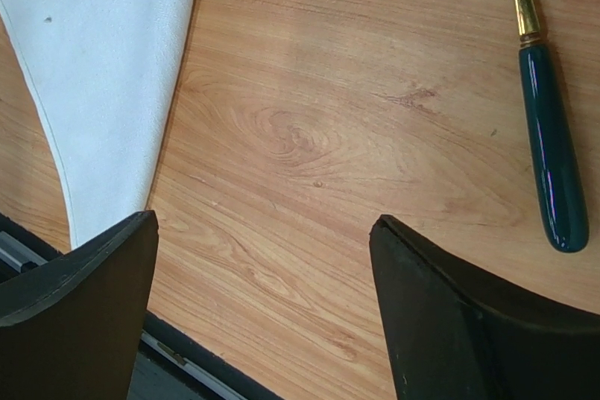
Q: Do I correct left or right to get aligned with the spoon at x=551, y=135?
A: right
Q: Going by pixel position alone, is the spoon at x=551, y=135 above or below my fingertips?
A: above
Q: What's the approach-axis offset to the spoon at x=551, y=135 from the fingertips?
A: 0.047 m
